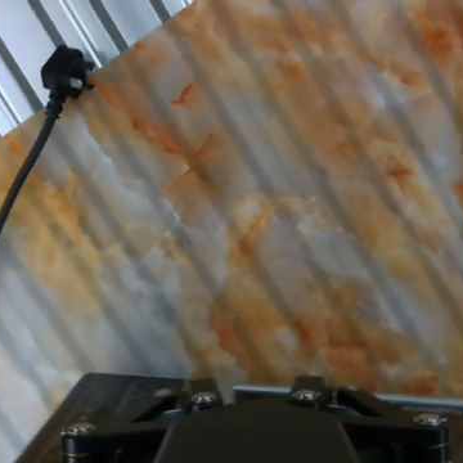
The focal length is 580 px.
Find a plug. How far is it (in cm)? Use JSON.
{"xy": [66, 70], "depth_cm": 42.5}
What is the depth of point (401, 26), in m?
0.46
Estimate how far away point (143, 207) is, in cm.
46.3
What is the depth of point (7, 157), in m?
0.45
